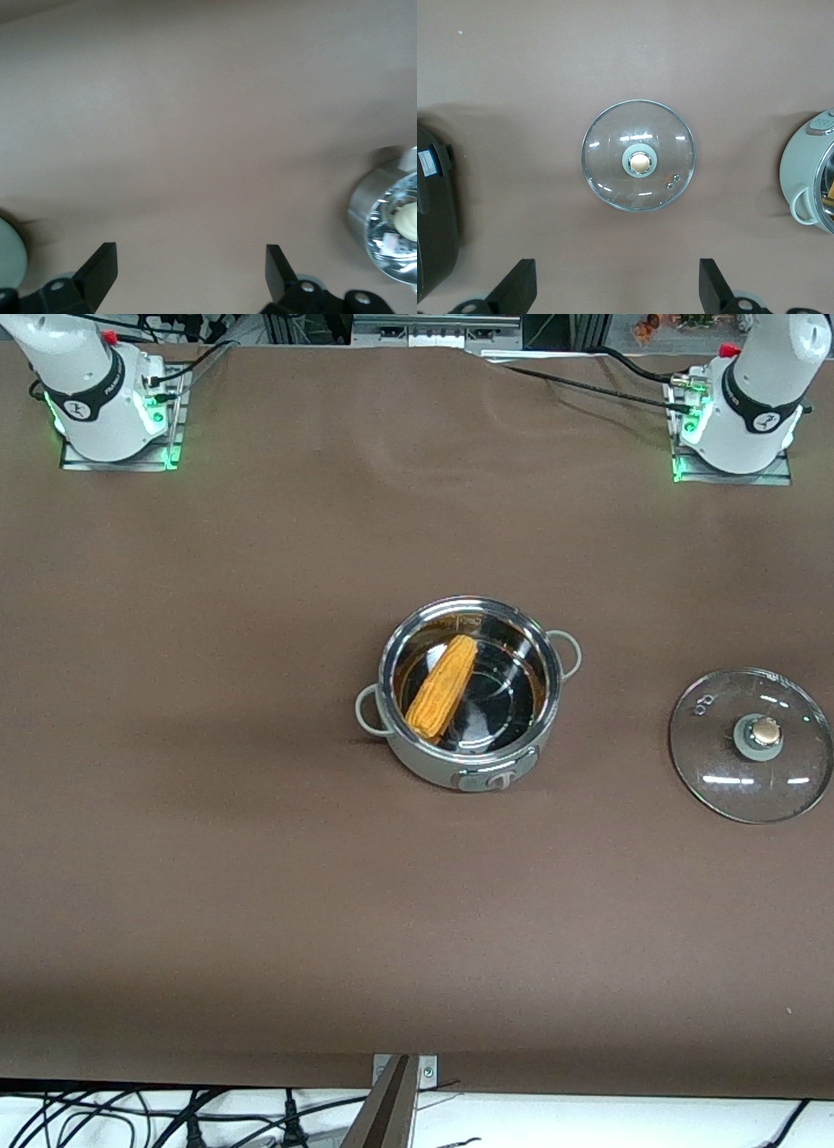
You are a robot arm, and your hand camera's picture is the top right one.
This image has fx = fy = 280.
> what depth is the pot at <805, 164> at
Close to 47.8 cm.
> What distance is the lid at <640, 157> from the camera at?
52.8 cm or so.
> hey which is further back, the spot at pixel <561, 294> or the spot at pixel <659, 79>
The more distant is the spot at pixel <561, 294>.
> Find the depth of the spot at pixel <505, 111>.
Roughly 57.9 cm from the viewpoint.
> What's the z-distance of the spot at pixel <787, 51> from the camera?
I'd estimate 54.0 cm.
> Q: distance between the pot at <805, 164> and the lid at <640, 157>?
That's roughly 29.8 cm.
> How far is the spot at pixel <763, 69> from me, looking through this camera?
I'd estimate 54.8 cm.
